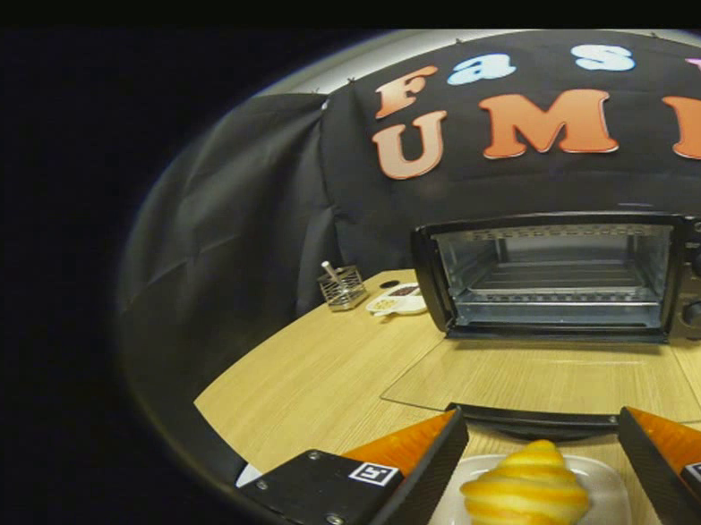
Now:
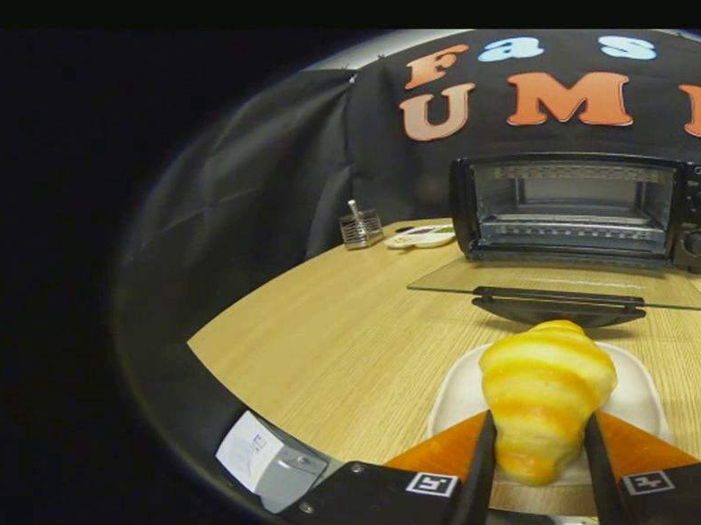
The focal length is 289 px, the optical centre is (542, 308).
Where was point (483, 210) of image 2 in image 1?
[456, 285]
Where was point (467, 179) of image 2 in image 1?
[432, 251]
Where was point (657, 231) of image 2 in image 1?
[652, 303]
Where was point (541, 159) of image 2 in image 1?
[517, 222]
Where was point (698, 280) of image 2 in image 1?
[697, 349]
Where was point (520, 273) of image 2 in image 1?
[502, 356]
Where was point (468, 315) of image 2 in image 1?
hidden
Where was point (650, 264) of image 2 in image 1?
[644, 339]
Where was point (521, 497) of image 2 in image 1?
out of view
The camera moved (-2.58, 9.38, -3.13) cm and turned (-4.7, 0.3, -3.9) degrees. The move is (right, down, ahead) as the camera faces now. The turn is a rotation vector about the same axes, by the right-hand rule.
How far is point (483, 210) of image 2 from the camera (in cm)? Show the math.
Same point in image 1: (456, 285)
Lens distortion: too large to triangulate
Depth by eye ≈ 40.8 cm
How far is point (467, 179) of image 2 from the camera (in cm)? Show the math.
Same point in image 1: (432, 251)
Lens distortion: too large to triangulate
Depth by eye ≈ 35.4 cm
